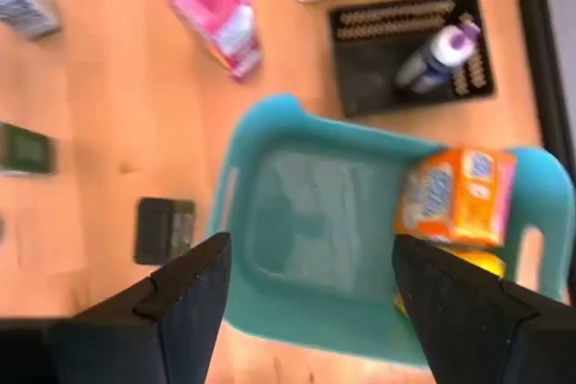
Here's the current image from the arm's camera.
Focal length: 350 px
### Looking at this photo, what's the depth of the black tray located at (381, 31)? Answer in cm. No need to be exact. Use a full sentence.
The black tray located at (381, 31) lies at roughly 38 cm from the camera.

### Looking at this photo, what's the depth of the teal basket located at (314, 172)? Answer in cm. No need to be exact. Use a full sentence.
The teal basket located at (314, 172) lies at roughly 38 cm from the camera.

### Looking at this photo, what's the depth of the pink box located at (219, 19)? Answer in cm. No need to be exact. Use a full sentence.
The pink box located at (219, 19) lies at roughly 26 cm from the camera.

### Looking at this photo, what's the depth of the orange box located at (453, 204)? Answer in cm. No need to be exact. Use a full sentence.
The orange box located at (453, 204) lies at roughly 26 cm from the camera.

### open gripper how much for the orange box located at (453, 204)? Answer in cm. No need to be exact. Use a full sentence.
The physical width of the orange box located at (453, 204) comes out to 7 cm.

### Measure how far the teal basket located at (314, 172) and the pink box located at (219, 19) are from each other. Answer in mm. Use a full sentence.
The pink box located at (219, 19) lies at a distance from the teal basket located at (314, 172) of about 180 mm.

